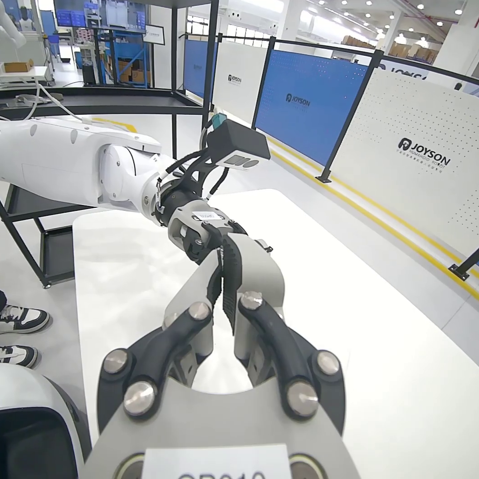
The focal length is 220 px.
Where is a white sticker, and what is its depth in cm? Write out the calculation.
Pixel: (268, 461)
Edge pixels: (144, 461), (288, 461)
Apparent size = 288 - 144 = 144 px
Real size ~ 3.4 cm
Depth = focal length * real size / apparent size = 220 * 3.4 / 144 = 5.2 cm
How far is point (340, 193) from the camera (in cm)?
201.9
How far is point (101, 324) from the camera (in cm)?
32.3
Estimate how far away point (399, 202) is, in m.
1.663
